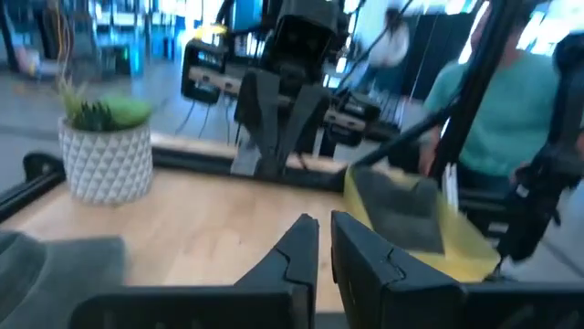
Operator: Does the hat @ (56, 272) lie on the left-hand or right-hand side of the gripper?
A) right
B) left
Robot: B)
Operator: how far forward must the claw go to be level with the hat @ (56, 272)
A) 6.0 centimeters
B) 9.7 centimeters
C) 25.3 centimeters
D) 15.7 centimeters
Robot: D)
Operator: vertical gripper-frame offset to the hat @ (56, 272)?
A) 15.7 centimeters up
B) 15.7 centimeters down
Robot: B)
